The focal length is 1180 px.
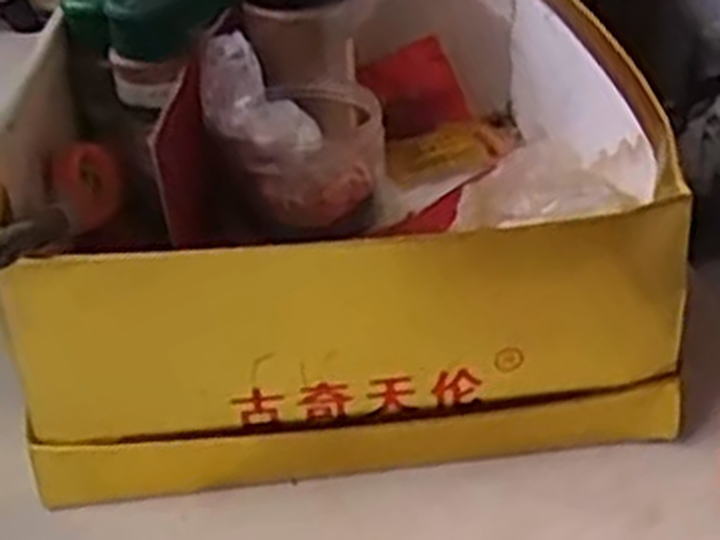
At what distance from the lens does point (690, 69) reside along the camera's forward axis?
2088mm

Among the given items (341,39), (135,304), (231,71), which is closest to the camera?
(135,304)

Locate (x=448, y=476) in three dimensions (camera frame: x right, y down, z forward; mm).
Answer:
(33, 78, 440)

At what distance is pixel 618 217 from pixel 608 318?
4.0 centimetres

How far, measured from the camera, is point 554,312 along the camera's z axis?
41.0cm

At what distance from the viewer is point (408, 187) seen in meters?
0.62

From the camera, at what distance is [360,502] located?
430 mm

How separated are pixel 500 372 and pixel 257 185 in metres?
0.19

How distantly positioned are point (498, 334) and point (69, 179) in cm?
19.0

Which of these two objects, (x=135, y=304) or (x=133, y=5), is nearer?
(x=135, y=304)

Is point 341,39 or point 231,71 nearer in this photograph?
point 231,71

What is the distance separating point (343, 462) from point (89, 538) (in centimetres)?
9.3

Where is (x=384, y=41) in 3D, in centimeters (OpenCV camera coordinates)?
(1.4, -12.8, 66.7)

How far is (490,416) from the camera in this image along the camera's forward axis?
42.6cm

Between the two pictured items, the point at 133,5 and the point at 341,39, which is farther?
the point at 341,39

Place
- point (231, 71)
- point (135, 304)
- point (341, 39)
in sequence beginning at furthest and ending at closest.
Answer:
point (341, 39) → point (231, 71) → point (135, 304)

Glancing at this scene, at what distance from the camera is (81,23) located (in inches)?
22.32

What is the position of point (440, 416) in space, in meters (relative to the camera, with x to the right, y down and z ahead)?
(0.029, 0.053, 0.426)

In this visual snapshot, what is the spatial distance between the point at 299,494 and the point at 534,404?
3.66 inches

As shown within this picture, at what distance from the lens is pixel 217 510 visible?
0.43 m

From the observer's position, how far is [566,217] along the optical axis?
1.302 ft

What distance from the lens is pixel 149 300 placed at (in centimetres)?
39.1
